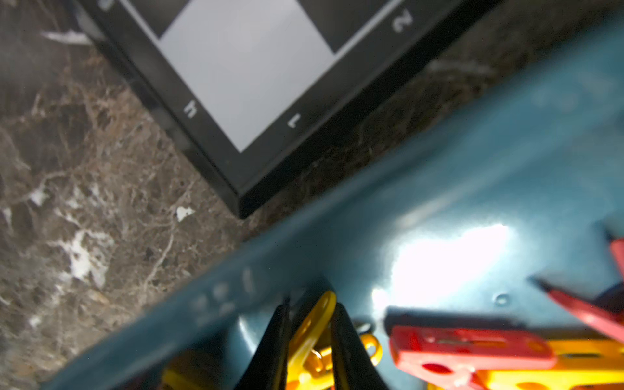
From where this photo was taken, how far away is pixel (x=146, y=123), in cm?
I'd say 9.2 cm.

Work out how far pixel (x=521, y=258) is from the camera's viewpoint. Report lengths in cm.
About 8.2 cm from the camera.

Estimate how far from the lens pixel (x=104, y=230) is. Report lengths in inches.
Roughly 4.2 in.

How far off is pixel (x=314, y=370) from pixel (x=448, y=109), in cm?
The distance is about 10.9 cm.

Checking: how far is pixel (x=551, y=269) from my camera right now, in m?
About 0.082 m.

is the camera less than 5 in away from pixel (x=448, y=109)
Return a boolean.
true

